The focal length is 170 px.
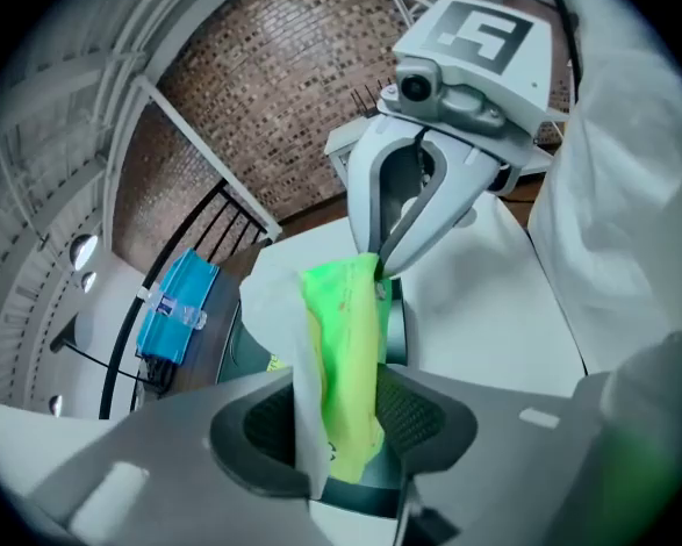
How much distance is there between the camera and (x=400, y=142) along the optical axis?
99 mm

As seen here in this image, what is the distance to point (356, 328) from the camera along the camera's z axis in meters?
0.11

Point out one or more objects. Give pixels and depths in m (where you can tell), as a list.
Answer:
- white tissue (295, 332): 0.101 m
- pack (346, 356): 0.103 m
- blue box (167, 338)

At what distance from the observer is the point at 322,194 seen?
6.540 feet

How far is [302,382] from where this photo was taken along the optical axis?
8.4cm

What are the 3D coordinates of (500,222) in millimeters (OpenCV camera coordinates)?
(260, -85, 224)

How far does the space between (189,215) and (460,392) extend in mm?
2117

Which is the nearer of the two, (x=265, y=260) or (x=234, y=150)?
(x=265, y=260)

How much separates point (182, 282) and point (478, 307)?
813 millimetres

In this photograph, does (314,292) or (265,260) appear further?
(265,260)

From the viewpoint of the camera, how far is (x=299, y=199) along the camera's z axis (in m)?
2.06

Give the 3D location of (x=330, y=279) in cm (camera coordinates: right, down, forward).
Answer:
(-0.7, 0.4, 12.1)

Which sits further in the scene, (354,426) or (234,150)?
(234,150)

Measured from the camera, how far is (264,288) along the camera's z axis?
111 mm

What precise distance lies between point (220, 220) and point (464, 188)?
241.3 cm

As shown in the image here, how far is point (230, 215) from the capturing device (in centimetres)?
196.4

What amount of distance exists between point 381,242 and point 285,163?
208.1 centimetres

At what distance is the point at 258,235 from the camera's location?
227.2cm
